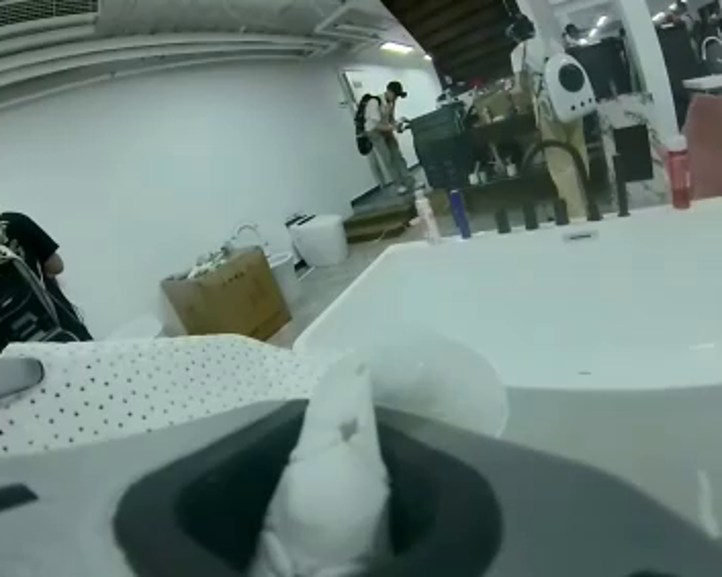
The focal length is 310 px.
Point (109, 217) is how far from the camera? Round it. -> Maybe 190 centimetres.
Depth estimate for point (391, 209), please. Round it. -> Estimated at 356 centimetres.
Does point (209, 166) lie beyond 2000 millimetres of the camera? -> Yes.
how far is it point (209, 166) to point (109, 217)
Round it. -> Looks like 106 centimetres.
